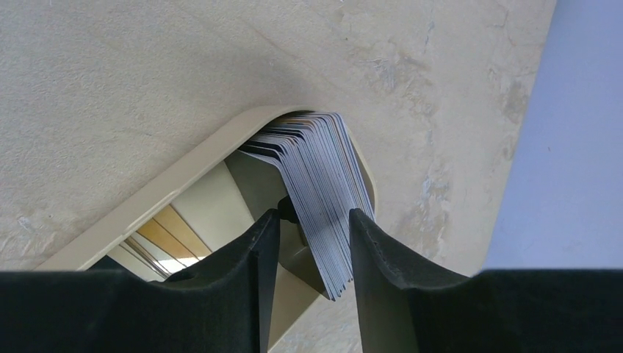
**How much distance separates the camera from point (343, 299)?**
The camera is 25.6 centimeters from point (343, 299).

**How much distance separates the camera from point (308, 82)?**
The camera is 19.4 centimeters from point (308, 82).

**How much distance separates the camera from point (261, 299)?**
The camera is 9.4 centimeters from point (261, 299).

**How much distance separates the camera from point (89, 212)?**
The camera is 14.4 centimeters from point (89, 212).

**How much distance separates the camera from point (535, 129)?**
The camera is 37.9 centimeters from point (535, 129).

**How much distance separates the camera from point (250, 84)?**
The camera is 17.4 centimeters from point (250, 84).

